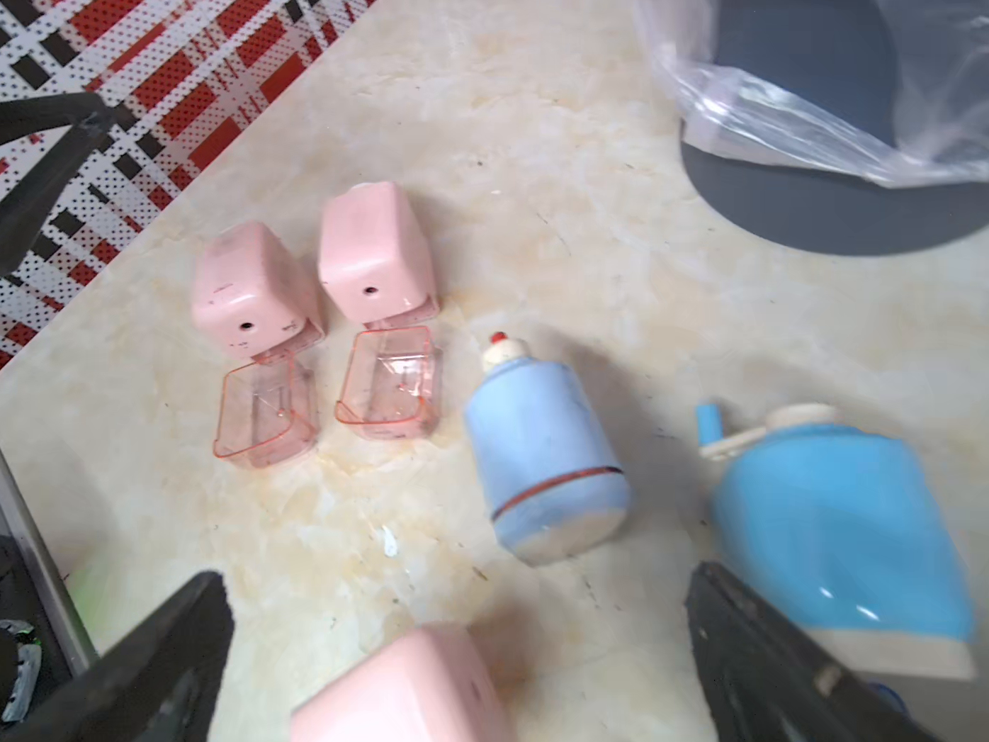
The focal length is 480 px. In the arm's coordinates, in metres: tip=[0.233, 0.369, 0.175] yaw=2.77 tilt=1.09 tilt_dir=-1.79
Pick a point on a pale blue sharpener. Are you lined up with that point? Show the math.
Pale blue sharpener: pixel (545, 454)
Where the gripper would land if lowered vertically: (553, 655)
Error right in the picture ≈ 0.015 m
Error up in the picture ≈ 0.056 m
Picture right, in the arm's axes = (cos(yaw), sin(yaw)) = (cos(2.77), sin(2.77)) = (-0.932, 0.363)
Picture up, in the arm's axes = (-sin(yaw), cos(yaw)) = (-0.363, -0.932)
Move = error right × picture right + error up × picture up = 0.015 × (-0.932, 0.363) + 0.056 × (-0.363, -0.932) = (-0.034, -0.047) m
Goal = tip + move = (0.233, 0.369) + (-0.034, -0.047) = (0.199, 0.322) m
Distance to move = √((-0.034)² + (-0.047)²) = 0.058 m
Lined up (within 0.02 m)? 0.058 ≥ 0.02, so no
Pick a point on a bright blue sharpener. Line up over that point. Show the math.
Bright blue sharpener: pixel (836, 529)
Where the gripper would land if lowered vertically: (553, 655)
Error right in the picture ≈ 0.103 m
Error up in the picture ≈ 0.027 m
Picture right, in the arm's axes = (cos(yaw), sin(yaw)) = (cos(2.77), sin(2.77)) = (-0.932, 0.363)
Picture up, in the arm's axes = (-sin(yaw), cos(yaw)) = (-0.363, -0.932)
Move = error right × picture right + error up × picture up = 0.103 × (-0.932, 0.363) + 0.027 × (-0.363, -0.932) = (-0.106, 0.012) m
Goal = tip + move = (0.233, 0.369) + (-0.106, 0.012) = (0.127, 0.381) m
Distance to move = √((-0.106)² + 0.012²) = 0.107 m
Lined up before moving (within 0.02 m)? 0.107 ≥ 0.02, so no
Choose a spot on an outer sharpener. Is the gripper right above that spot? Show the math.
Outer sharpener: pixel (251, 287)
Where the gripper would land if lowered vertically: (553, 655)
Error right in the picture ≈ -0.152 m
Error up in the picture ≈ 0.174 m
Picture right, in the arm's axes = (cos(yaw), sin(yaw)) = (cos(2.77), sin(2.77)) = (-0.932, 0.363)
Picture up, in the arm's axes = (-sin(yaw), cos(yaw)) = (-0.363, -0.932)
Move = error right × picture right + error up × picture up = -0.152 × (-0.932, 0.363) + 0.174 × (-0.363, -0.932) = (0.079, -0.217) m
Goal = tip + move = (0.233, 0.369) + (0.079, -0.217) = (0.312, 0.152) m
Distance to move = √(0.079² + (-0.217)²) = 0.231 m
Lined up (within 0.02 m)? 0.231 ≥ 0.02, so no
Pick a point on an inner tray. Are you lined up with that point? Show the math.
Inner tray: pixel (391, 389)
Where the gripper would land if lowered vertically: (553, 655)
Error right in the picture ≈ -0.090 m
Error up in the picture ≈ 0.141 m
Picture right, in the arm's axes = (cos(yaw), sin(yaw)) = (cos(2.77), sin(2.77)) = (-0.932, 0.363)
Picture up, in the arm's axes = (-sin(yaw), cos(yaw)) = (-0.363, -0.932)
Move = error right × picture right + error up × picture up = -0.090 × (-0.932, 0.363) + 0.141 × (-0.363, -0.932) = (0.033, -0.164) m
Goal = tip + move = (0.233, 0.369) + (0.033, -0.164) = (0.266, 0.205) m
Distance to move = √(0.033² + (-0.164)²) = 0.167 m
Lined up (within 0.02 m)? 0.167 ≥ 0.02, so no
